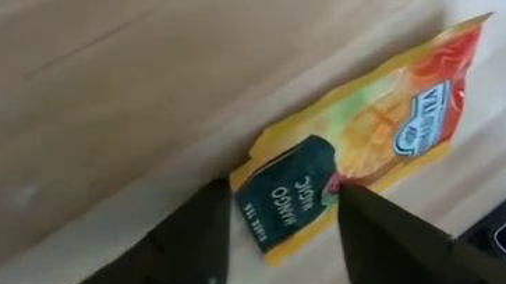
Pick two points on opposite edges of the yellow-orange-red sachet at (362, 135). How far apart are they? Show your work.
True size ≈ 7.4 cm
Edges: (242, 216), (472, 63)
Size in pixels = sqrt((472 - 242)^2 + (216 - 63)^2) = 276 px
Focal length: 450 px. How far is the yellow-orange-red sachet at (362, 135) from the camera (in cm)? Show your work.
Depth = focal length * true size / size in pixels = 450 * 7.4 / 276 = 12.1 cm
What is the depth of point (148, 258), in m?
0.07
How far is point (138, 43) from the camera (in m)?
0.07
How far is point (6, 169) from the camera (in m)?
0.08
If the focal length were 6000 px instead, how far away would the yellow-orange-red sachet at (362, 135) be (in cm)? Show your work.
Depth = focal length * true size / size in pixels = 6000 * 7.4 / 276 = 160.9 cm
